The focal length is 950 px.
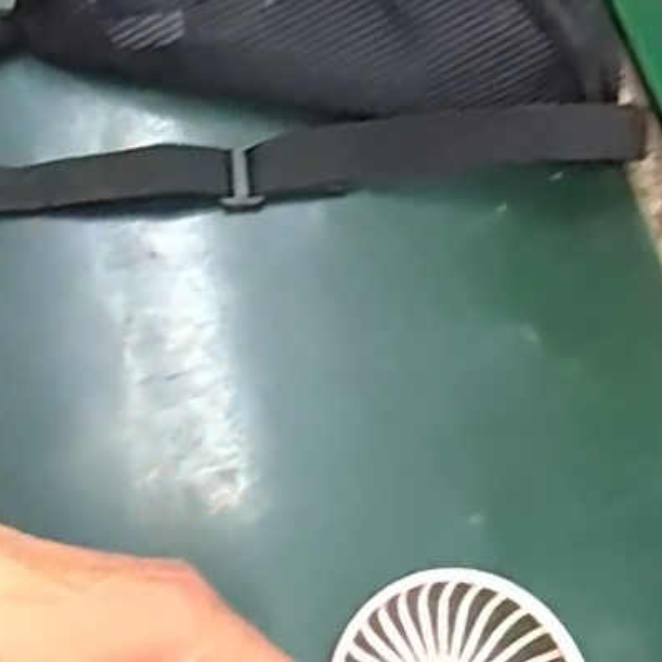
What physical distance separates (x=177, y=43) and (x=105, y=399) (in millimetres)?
173

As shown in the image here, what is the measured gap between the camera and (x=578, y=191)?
0.456 meters

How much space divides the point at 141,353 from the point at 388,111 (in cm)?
15.3

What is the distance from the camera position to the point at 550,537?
388mm

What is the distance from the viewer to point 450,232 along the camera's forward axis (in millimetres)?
434

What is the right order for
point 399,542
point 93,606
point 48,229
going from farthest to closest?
point 48,229, point 399,542, point 93,606

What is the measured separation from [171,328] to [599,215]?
20.5cm

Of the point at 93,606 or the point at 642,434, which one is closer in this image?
the point at 93,606

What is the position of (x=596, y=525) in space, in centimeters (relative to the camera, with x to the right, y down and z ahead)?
(10.7, 7.9, 39.2)

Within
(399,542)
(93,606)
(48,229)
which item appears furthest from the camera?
(48,229)

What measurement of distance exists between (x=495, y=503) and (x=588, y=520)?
3.8 centimetres

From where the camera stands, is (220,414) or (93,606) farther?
(220,414)

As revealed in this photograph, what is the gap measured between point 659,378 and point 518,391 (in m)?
0.063

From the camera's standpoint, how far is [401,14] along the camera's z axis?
1.388 feet

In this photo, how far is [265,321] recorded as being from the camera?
0.411 metres

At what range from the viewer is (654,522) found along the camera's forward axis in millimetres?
394

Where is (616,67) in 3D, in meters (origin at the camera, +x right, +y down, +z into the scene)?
(0.138, -0.128, 0.473)

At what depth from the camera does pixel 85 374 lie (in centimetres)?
39.7

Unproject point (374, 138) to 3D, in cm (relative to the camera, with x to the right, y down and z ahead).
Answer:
(1.9, -8.6, 42.9)

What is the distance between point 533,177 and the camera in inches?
17.82

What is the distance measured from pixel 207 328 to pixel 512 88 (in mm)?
167

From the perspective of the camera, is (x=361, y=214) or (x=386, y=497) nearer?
(x=386, y=497)

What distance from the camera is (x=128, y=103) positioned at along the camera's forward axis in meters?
0.453
